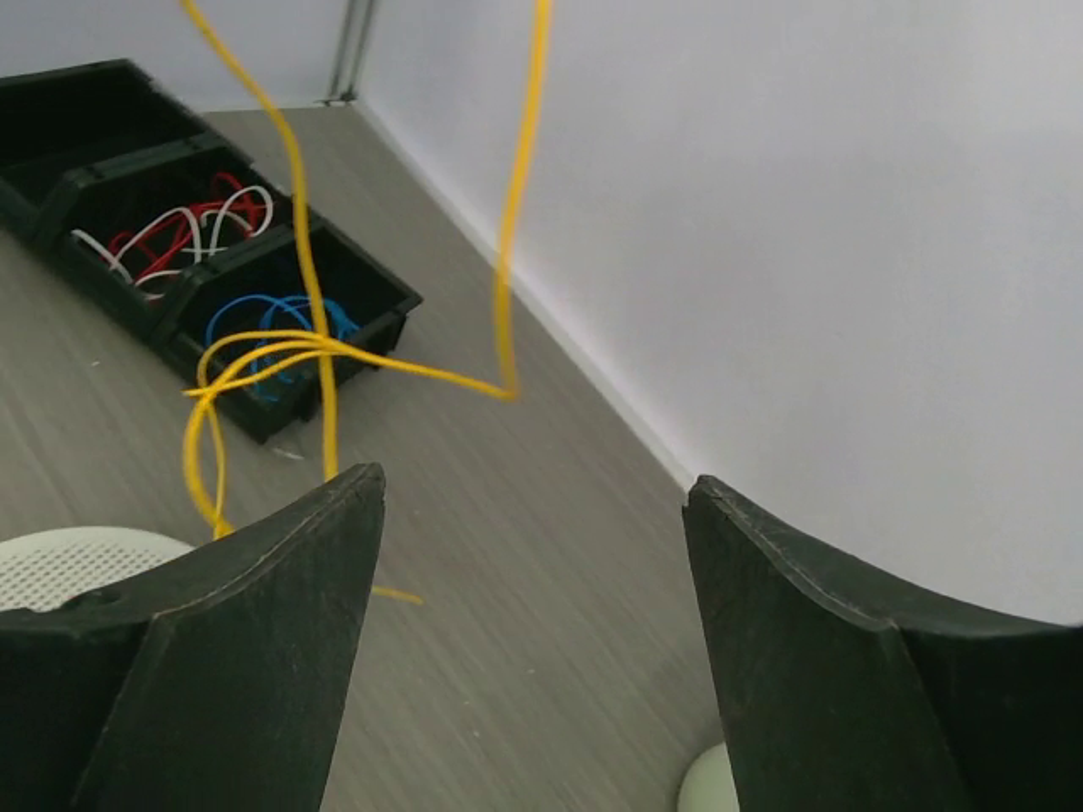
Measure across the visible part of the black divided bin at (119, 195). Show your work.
Real size ≈ 18.0 cm
Edges: (73, 283), (236, 150)
Size in the image = √((236 - 73)² + (283 - 150)²) = 210 px
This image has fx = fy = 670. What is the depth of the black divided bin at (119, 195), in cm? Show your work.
Depth = focal length × real size / size in the image = 670 × 18.0 / 210 = 57.4 cm
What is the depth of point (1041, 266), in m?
0.46
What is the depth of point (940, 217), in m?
0.49
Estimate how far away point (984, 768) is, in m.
0.06
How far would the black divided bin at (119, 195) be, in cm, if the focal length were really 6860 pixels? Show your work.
Depth = focal length × real size / size in the image = 6860 × 18.0 / 210 = 588.0 cm
